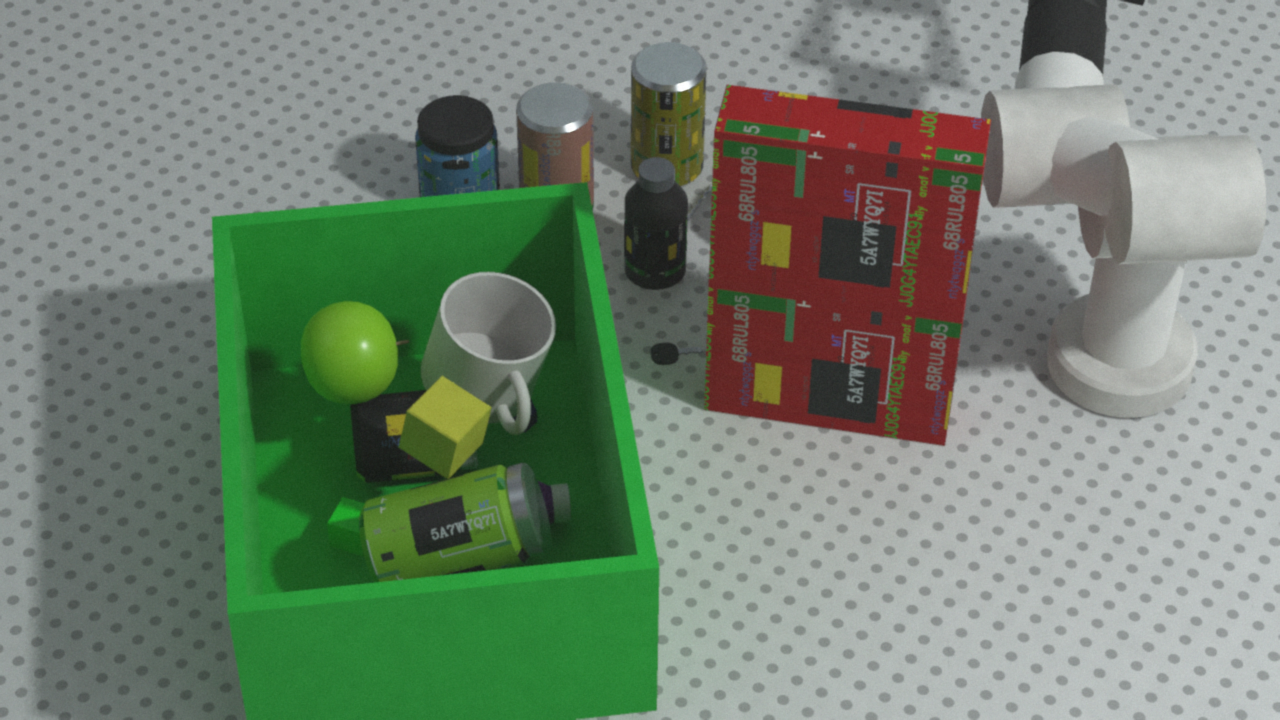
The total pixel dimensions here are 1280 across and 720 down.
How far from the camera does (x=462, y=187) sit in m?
2.25

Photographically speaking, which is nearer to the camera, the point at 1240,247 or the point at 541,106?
the point at 1240,247

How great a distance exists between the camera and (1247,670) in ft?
6.43

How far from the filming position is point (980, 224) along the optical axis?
7.528ft

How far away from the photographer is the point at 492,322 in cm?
208.1

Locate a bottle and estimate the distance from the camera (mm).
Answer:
(655, 227), 2182 mm

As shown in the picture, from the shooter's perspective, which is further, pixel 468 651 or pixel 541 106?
pixel 541 106

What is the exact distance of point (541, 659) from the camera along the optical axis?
186.6 cm

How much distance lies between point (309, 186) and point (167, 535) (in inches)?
16.25

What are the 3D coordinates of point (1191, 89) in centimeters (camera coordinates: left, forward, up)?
(-51.6, 242.2, 25.3)

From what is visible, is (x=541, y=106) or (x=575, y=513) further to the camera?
(x=541, y=106)

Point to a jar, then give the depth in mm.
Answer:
[456, 147], 2222 mm

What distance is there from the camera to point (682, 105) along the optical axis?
7.380 ft

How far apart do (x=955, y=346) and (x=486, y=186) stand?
0.47 metres

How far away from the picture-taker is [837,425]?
2120mm

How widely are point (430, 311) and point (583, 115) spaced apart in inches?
8.66

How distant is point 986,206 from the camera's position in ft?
7.58

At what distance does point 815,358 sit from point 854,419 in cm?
7.4

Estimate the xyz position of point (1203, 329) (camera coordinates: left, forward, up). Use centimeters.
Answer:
(-48.1, 220.7, 2.6)
